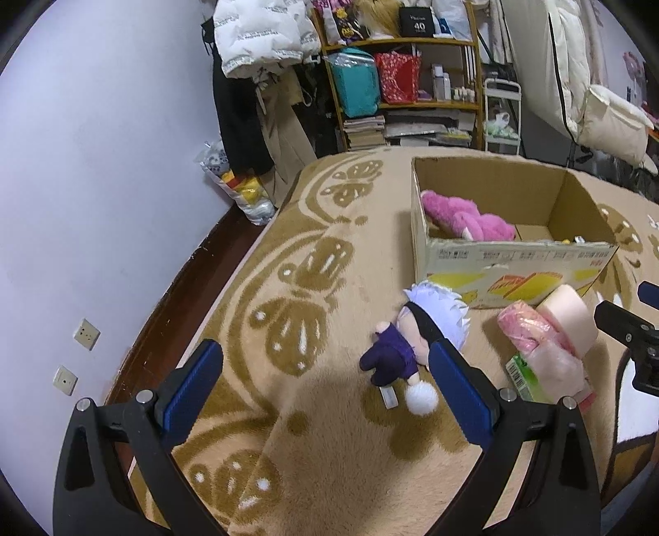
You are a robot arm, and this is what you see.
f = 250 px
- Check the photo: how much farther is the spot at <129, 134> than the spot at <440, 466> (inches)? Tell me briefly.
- Depth-wise, the spot at <129, 134> exceeds the spot at <440, 466> by 19.5 in.
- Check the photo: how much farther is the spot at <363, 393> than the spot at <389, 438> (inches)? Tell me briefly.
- Depth-wise, the spot at <363, 393> exceeds the spot at <389, 438> by 1.4 in.
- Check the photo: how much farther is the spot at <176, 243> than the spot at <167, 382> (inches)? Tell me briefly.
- Depth-wise, the spot at <176, 243> exceeds the spot at <167, 382> by 35.9 in.
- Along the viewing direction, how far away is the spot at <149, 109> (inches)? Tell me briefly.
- Seen from the camera, the spot at <149, 109> lies at a depth of 27.0 in.
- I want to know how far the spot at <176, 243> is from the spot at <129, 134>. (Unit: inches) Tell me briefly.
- Measured in 3D, the distance from the spot at <176, 243> to the spot at <129, 134> is 20.8 in.
